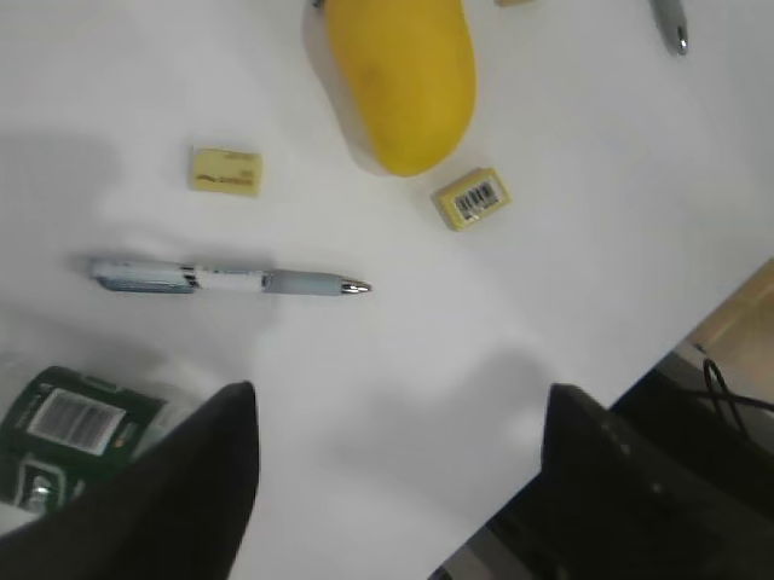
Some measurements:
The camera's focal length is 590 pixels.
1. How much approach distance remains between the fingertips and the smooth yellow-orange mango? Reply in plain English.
Roughly 18 cm ahead of the tips.
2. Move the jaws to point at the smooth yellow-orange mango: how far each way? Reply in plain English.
Move the gripper 0 cm to the right and 7 cm up.
